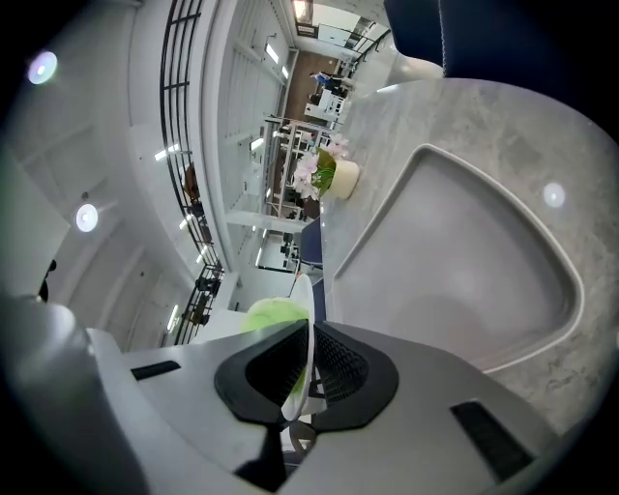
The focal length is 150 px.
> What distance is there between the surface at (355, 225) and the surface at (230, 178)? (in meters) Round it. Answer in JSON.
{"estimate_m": 3.4}
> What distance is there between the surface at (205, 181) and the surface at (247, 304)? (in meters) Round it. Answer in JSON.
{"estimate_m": 3.8}
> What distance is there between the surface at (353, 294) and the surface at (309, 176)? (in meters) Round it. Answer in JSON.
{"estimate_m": 0.3}
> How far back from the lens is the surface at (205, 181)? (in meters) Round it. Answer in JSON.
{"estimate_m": 2.2}
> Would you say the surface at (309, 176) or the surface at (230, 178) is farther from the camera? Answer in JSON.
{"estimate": "surface at (230, 178)"}
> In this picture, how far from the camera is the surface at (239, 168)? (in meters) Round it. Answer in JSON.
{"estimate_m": 3.1}
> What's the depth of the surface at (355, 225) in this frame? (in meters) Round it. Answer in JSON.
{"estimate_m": 0.4}
